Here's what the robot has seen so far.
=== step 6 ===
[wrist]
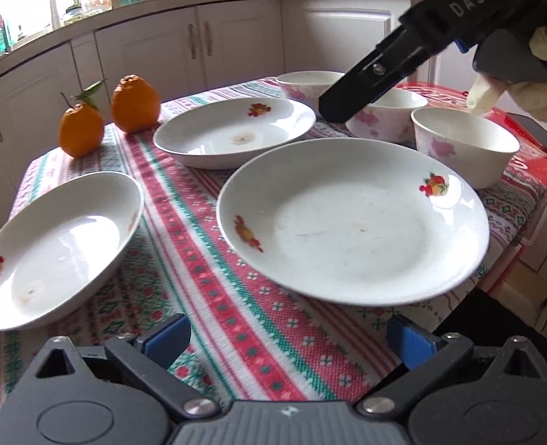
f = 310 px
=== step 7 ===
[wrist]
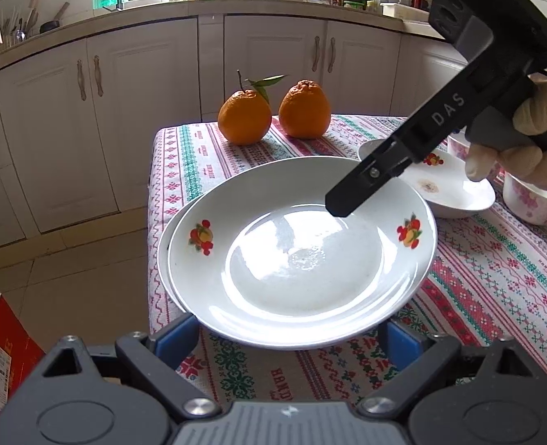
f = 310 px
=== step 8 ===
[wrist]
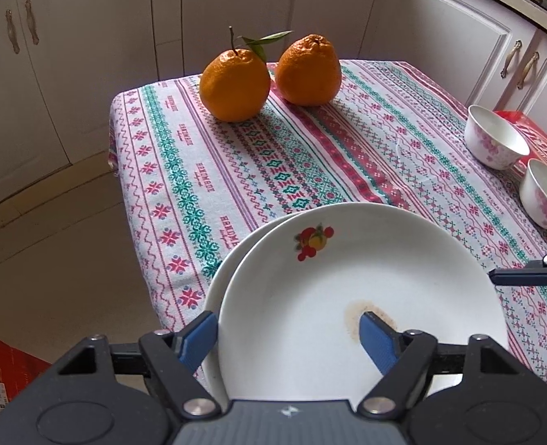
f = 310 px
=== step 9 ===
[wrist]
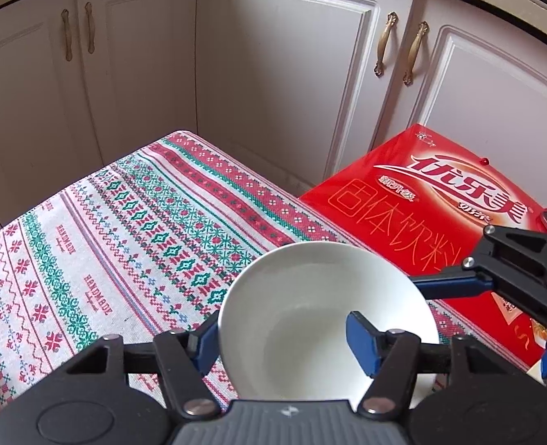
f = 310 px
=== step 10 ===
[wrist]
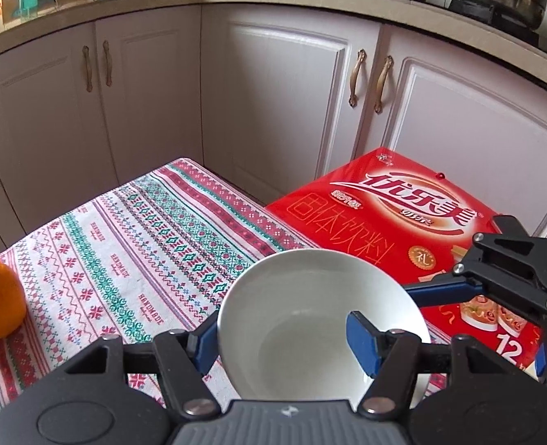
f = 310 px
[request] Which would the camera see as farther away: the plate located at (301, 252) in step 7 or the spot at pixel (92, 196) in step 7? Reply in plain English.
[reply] The spot at pixel (92, 196) in step 7, by depth.
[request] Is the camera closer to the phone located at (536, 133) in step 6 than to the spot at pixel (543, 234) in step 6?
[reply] Yes.
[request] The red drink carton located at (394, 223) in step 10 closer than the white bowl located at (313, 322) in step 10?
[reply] No.
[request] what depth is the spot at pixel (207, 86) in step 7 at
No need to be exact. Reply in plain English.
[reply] 97 centimetres, roughly.
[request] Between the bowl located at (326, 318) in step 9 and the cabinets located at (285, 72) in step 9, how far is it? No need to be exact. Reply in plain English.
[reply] That's roughly 69 centimetres.
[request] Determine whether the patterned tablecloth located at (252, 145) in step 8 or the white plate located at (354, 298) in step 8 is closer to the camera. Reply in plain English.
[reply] The white plate is closer.
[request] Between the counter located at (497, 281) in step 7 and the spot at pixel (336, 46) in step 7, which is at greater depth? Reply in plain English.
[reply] The spot at pixel (336, 46) in step 7 is the more distant one.
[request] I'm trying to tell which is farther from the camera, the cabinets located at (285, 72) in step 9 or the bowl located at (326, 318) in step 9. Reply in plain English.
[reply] The cabinets, it's more distant.
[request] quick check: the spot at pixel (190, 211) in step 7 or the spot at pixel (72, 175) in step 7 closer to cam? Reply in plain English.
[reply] The spot at pixel (190, 211) in step 7.
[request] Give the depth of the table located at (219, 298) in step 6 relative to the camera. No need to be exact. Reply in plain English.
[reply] About 18 centimetres from the camera.
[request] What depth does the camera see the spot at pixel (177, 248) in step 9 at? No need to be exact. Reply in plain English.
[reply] 23 centimetres from the camera.
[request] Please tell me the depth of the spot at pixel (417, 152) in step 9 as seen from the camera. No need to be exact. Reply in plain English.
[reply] Roughly 39 centimetres from the viewpoint.
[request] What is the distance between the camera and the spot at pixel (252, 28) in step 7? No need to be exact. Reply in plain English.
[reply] About 90 centimetres from the camera.
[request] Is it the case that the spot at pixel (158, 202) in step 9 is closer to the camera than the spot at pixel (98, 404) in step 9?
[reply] No.
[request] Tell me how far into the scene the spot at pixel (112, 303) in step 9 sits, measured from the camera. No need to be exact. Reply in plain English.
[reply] I'd estimate 19 centimetres.
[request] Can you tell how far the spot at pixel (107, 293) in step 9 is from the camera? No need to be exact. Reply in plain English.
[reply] Approximately 19 centimetres.
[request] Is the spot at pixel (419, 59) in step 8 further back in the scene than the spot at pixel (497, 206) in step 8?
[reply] Yes.
